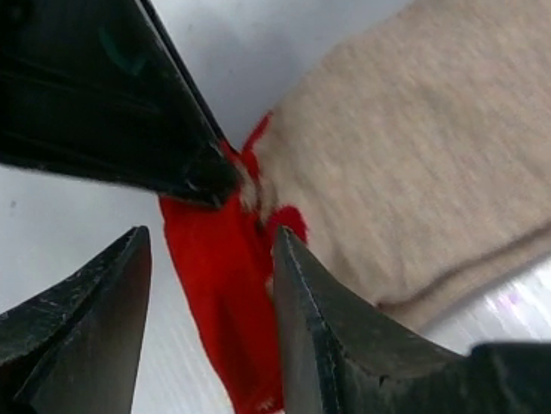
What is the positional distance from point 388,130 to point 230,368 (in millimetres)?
81

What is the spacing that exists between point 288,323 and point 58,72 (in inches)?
3.78

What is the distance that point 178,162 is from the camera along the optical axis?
0.170 metres

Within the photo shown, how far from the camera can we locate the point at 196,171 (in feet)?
0.567

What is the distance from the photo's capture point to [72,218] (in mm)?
243

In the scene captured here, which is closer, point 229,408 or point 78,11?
point 78,11

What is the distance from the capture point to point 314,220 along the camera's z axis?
174 mm

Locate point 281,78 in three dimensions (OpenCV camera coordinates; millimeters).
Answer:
(2, -45, 203)

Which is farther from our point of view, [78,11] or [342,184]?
[342,184]

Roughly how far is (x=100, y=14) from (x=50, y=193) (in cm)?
13.0

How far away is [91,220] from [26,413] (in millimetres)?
180

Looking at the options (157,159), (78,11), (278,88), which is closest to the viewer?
(78,11)

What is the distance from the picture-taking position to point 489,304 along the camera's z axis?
14.8 cm

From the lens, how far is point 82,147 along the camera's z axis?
0.162 metres

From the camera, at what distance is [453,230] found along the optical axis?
0.156 m

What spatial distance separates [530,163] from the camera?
0.496 ft

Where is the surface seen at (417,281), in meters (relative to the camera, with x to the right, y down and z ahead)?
(0.037, 0.019, 0.158)

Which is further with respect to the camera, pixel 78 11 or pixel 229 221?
pixel 229 221

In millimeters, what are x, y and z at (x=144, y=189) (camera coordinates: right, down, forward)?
(-39, -5, 172)

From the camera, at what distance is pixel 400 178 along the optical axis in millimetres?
166

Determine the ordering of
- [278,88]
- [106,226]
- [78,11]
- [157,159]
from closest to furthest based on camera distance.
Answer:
[78,11], [157,159], [278,88], [106,226]

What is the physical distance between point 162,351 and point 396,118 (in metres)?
0.107

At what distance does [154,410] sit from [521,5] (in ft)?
0.542
